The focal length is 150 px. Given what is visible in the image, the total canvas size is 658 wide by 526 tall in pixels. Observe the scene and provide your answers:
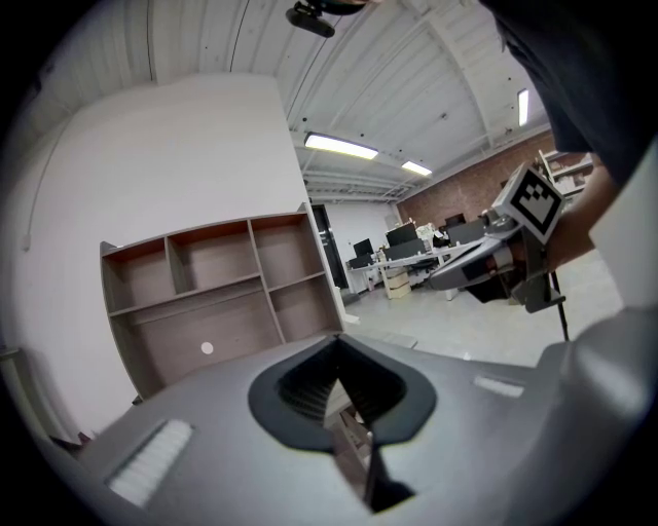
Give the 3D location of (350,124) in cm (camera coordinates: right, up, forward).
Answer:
(26.4, 201.4, 182.5)

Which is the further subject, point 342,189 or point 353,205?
point 353,205

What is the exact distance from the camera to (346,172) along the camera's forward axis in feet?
10.047

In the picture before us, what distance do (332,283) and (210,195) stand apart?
726 millimetres

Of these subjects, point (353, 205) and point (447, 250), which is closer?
point (447, 250)

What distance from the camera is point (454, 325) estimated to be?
4.507ft

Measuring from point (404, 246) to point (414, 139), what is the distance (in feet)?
7.029

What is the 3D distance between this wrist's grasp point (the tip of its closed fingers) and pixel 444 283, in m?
0.136

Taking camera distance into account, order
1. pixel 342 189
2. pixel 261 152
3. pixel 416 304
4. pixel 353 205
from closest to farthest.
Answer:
1. pixel 261 152
2. pixel 416 304
3. pixel 342 189
4. pixel 353 205

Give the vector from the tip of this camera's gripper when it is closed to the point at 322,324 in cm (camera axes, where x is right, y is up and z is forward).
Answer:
(-5.6, -25.5, 61.8)

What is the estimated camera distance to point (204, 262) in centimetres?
52.6

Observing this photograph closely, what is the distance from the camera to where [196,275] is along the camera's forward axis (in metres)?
0.505

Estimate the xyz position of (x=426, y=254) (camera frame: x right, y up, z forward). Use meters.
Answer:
(1.405, 0.110, 2.105)

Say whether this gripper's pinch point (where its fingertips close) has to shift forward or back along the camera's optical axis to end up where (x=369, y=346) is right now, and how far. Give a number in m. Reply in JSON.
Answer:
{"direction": "back", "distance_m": 0.026}

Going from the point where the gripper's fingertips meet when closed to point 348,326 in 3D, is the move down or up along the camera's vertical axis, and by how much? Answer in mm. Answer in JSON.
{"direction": "down", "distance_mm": 244}

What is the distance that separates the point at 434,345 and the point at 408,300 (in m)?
1.390

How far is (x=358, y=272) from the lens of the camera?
403.6cm

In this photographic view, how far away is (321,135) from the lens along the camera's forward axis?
4.797 ft

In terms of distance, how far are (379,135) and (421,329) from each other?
9.881 feet

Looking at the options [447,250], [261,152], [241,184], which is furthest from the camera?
[447,250]

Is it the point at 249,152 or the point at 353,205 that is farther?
the point at 353,205

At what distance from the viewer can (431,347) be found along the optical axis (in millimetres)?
1228

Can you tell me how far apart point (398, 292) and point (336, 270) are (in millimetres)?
1578

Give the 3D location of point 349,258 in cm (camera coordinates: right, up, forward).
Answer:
(44.1, 8.4, 398.8)

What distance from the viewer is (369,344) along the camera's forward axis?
87mm

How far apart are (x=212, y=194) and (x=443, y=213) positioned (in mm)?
5255

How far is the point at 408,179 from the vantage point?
3828 millimetres
